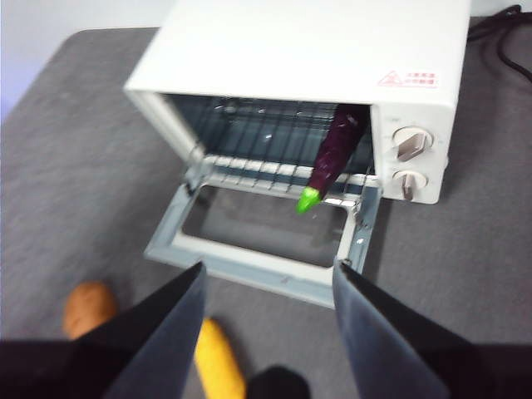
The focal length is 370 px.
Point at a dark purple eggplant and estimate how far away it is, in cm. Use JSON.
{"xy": [337, 147], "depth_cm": 42.5}
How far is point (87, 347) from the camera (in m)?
0.061
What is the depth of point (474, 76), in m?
0.565
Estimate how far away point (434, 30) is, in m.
0.354
